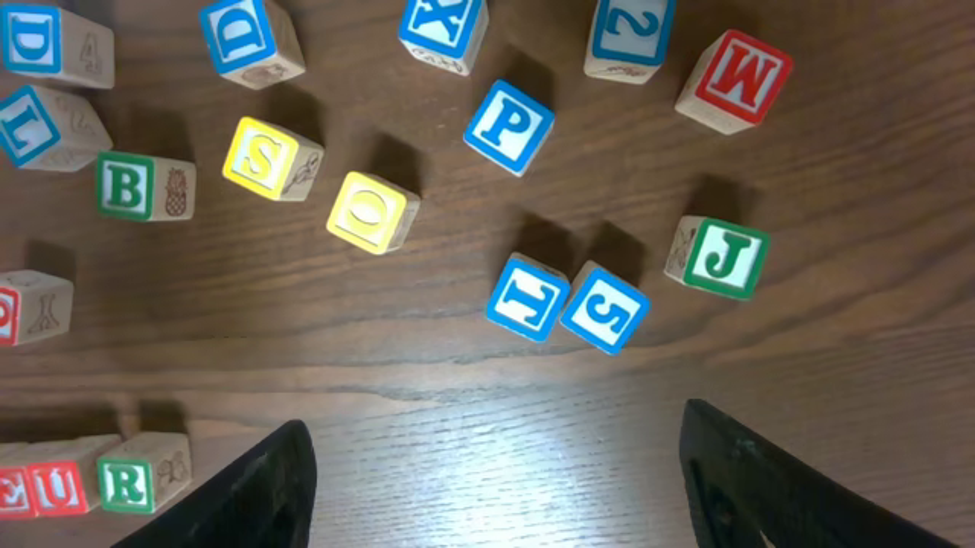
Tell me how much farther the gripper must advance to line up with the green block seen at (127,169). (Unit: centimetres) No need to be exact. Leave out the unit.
16

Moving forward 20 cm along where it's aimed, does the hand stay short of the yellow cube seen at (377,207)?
No

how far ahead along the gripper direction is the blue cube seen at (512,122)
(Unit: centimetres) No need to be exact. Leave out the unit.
15

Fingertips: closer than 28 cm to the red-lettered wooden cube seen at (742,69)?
Yes

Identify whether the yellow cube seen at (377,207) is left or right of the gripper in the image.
left

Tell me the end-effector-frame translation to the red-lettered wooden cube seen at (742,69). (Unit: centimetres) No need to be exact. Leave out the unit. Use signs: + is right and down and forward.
(10, -6, 14)

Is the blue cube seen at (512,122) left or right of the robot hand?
right

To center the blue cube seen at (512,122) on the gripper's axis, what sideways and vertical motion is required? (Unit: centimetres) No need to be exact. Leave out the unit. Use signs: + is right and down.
(1, -4)

